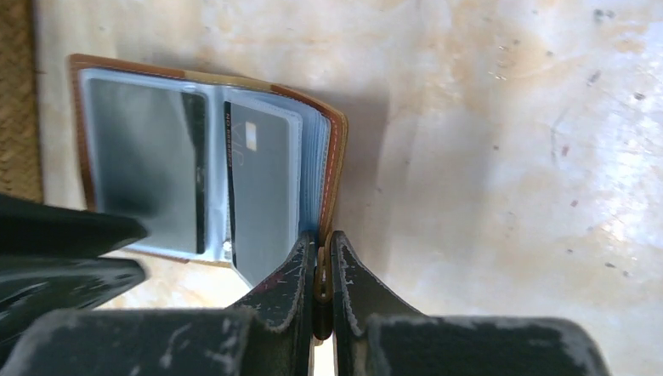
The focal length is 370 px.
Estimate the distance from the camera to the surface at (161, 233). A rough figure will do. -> Around 193 mm
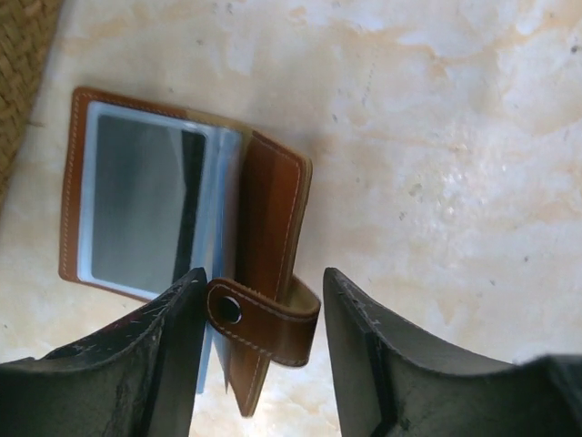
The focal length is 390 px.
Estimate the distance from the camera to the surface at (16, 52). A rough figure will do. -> Around 160 mm
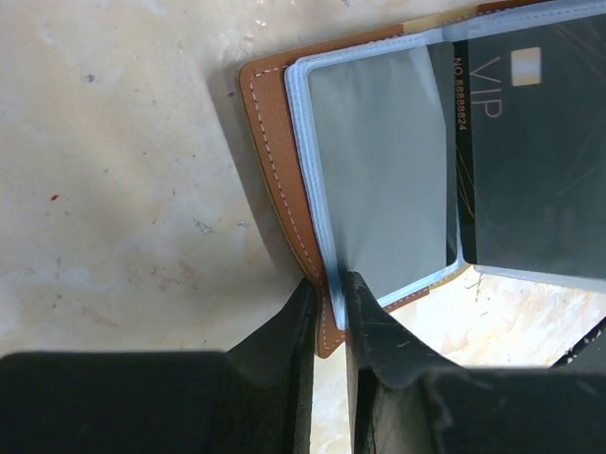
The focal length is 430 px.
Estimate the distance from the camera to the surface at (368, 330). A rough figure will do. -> Around 93 mm
